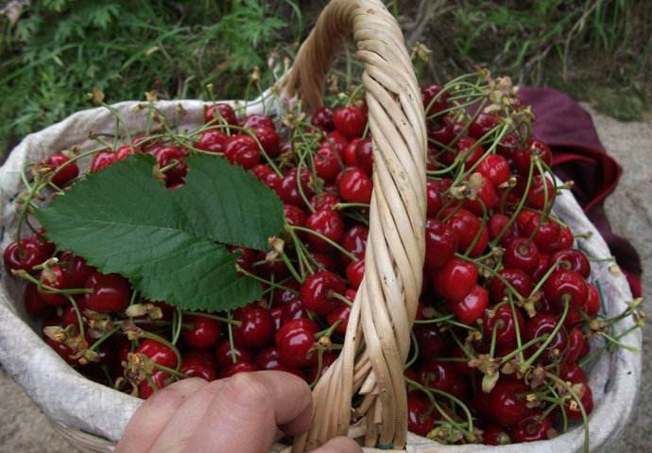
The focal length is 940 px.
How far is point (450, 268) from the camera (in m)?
0.402
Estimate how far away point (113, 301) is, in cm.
40.6
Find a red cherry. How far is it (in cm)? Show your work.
Pixel: (275, 362)
Edges: (258, 355), (304, 376)
Apparent size = sqrt((304 - 258)^2 + (376 - 355)^2) = 51 px
Physical size: about 2.3 cm
Distance = focal length * physical size / apparent size = 940 * 2.3 / 51 = 42.4 cm
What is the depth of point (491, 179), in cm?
45.2
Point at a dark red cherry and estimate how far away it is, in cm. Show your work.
Pixel: (297, 342)
Edges: (295, 366), (300, 319)
Apparent size = sqrt((300 - 295)^2 + (366 - 319)^2) = 47 px
Physical size: about 2.0 cm
Distance = focal length * physical size / apparent size = 940 * 2.0 / 47 = 40.0 cm
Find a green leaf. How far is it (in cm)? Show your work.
Pixel: (168, 229)
Edges: (36, 214), (278, 233)
Apparent size = sqrt((278 - 36)^2 + (233 - 214)^2) = 243 px
Physical size: about 10.6 cm
Distance = focal length * physical size / apparent size = 940 * 10.6 / 243 = 41.0 cm
